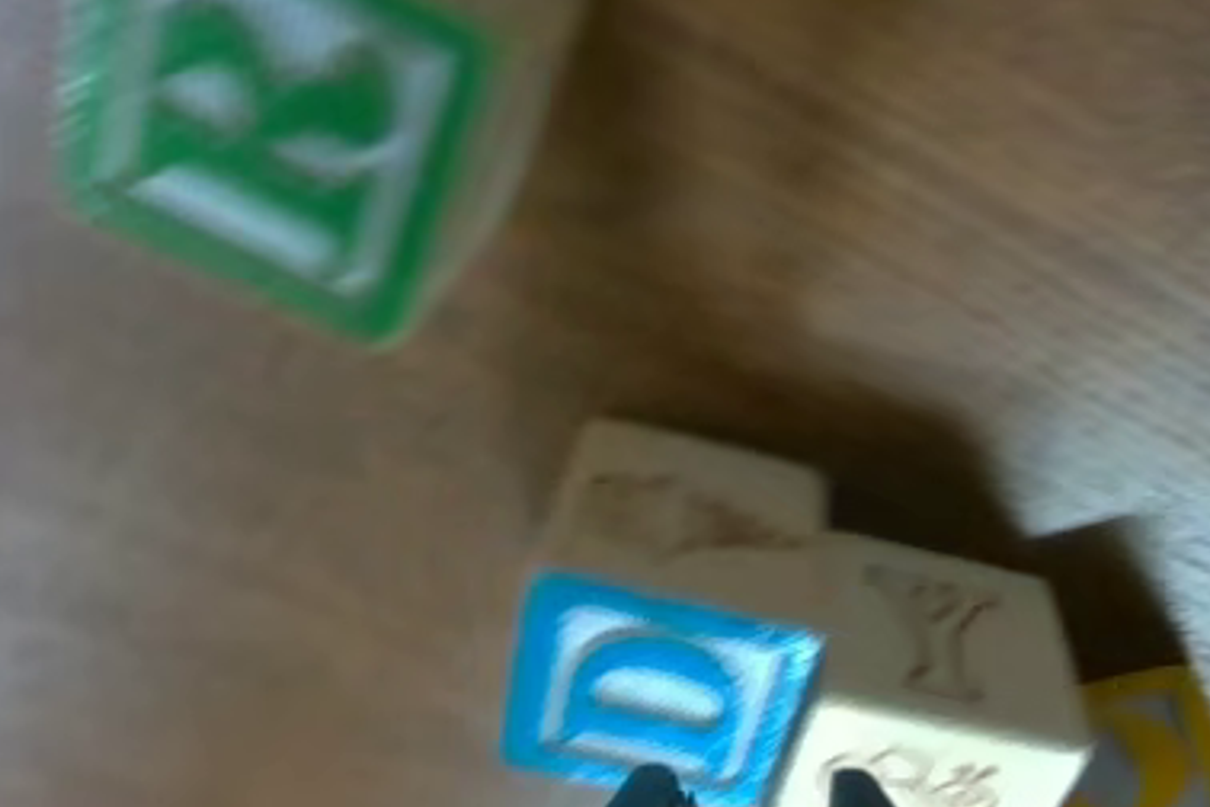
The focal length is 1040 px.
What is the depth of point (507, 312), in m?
0.121
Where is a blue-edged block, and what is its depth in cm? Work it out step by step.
Location: (661, 680)
Edge pixels: (517, 663), (791, 727)
Span in pixels = sqrt((791 - 517)^2 + (727 - 663)^2) = 281 px
Actual span: about 3.0 cm
Depth = focal length * actual span / span in pixels = 1040 * 3.0 / 281 = 11.1 cm
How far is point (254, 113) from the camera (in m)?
0.079
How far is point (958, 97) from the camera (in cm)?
10.5
